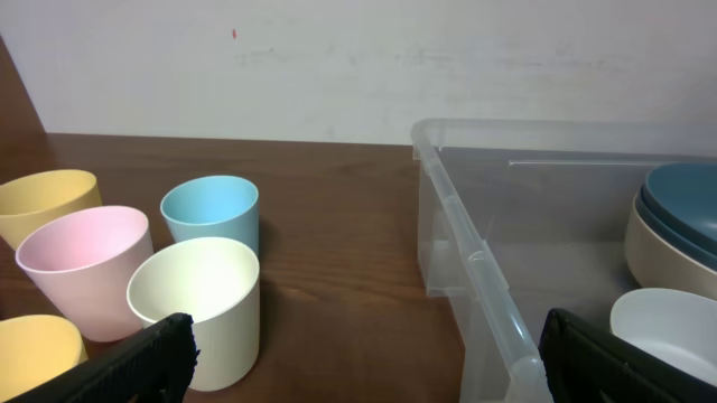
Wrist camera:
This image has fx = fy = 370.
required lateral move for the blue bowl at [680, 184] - right
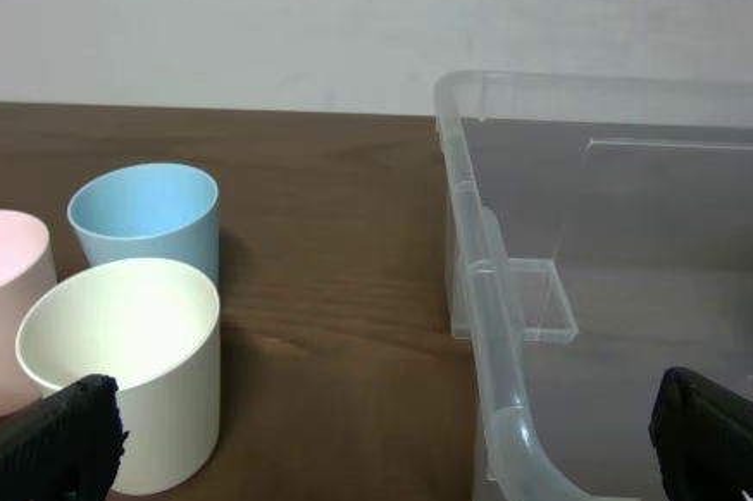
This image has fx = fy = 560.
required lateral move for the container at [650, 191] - right
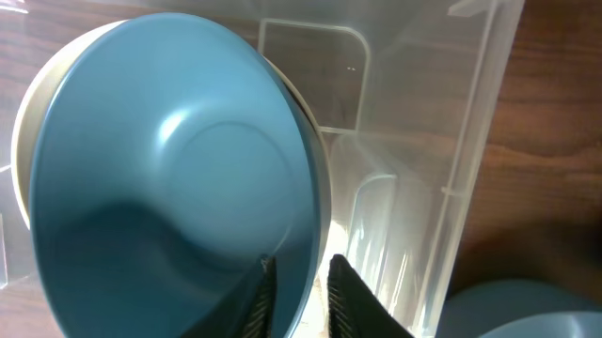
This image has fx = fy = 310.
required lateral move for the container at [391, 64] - right
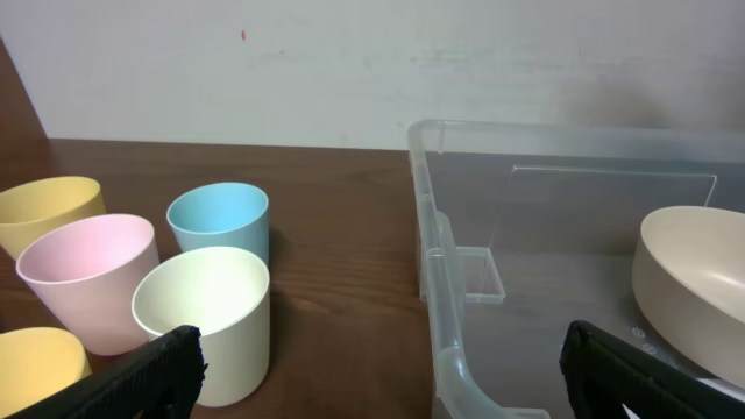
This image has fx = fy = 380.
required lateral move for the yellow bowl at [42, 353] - left
